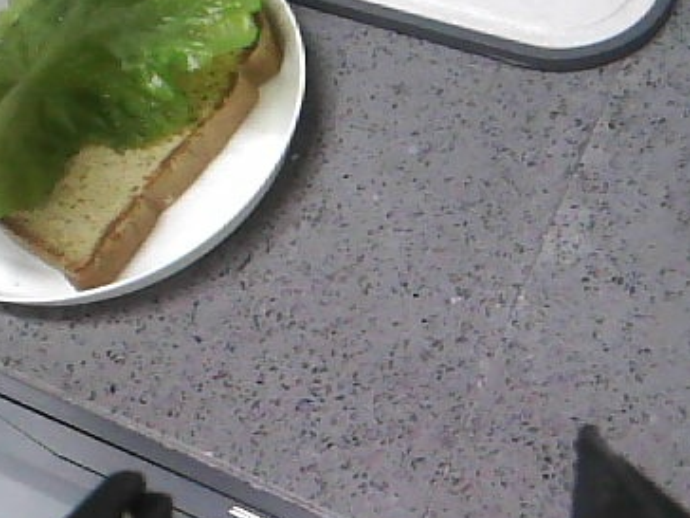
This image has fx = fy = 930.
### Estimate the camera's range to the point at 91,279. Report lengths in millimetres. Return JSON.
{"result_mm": 344}

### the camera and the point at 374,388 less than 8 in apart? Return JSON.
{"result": false}

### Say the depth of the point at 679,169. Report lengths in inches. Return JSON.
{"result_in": 13.6}

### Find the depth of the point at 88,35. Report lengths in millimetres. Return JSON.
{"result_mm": 357}

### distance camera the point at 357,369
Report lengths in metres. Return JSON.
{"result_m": 0.327}

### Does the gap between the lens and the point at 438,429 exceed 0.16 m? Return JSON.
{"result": true}

